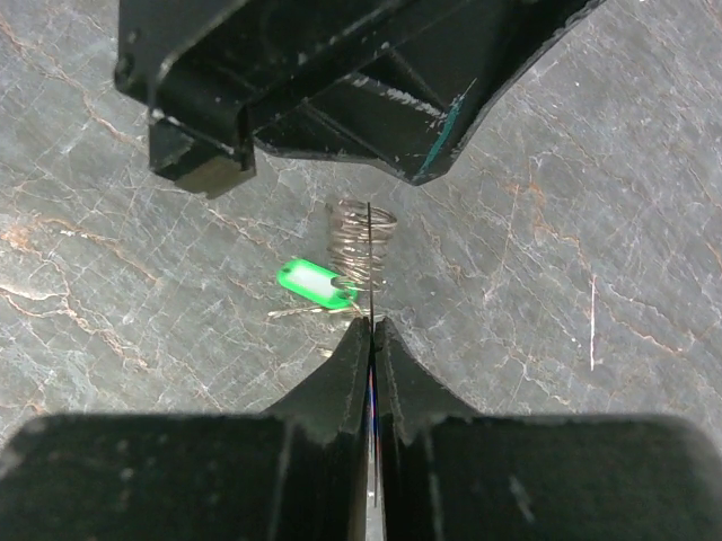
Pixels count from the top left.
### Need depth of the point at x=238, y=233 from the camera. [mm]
About 276 millimetres.

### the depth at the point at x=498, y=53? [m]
0.097 metres or so.

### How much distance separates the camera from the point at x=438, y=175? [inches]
Roughly 5.6 inches from the viewpoint.

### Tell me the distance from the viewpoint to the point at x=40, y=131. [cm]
Somewhere near 24.9 centimetres.

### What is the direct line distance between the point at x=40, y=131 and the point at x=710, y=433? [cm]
Around 50.1 centimetres, point to point.

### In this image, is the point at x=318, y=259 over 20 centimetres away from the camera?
Yep.

